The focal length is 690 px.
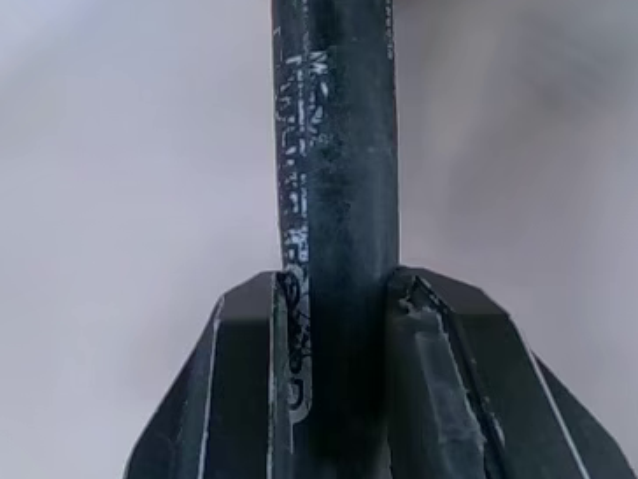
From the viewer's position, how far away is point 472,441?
0.208 ft

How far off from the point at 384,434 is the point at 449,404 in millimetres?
27

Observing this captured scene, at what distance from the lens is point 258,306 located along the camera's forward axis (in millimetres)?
80

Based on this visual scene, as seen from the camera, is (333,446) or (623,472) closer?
(623,472)

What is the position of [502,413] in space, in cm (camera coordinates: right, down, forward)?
(1.7, 1.6, 6.5)

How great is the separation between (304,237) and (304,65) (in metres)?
0.023

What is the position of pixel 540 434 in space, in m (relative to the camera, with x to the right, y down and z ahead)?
(0.020, 0.017, 0.064)

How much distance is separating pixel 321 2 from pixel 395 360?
0.155 feet

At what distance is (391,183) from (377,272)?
13 mm

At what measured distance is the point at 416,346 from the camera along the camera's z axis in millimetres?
74

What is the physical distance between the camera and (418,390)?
70 millimetres

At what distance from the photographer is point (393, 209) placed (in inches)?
3.72

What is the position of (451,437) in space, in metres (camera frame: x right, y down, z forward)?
(0.012, 0.018, 0.063)

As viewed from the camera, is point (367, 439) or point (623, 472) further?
point (367, 439)

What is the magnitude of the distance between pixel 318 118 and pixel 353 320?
0.027m

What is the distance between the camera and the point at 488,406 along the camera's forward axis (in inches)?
2.57

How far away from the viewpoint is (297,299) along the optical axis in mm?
91

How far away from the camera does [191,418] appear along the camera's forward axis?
0.211ft

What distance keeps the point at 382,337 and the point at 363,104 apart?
31 mm

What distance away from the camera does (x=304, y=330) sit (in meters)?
0.091

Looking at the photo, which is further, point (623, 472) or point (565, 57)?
point (565, 57)
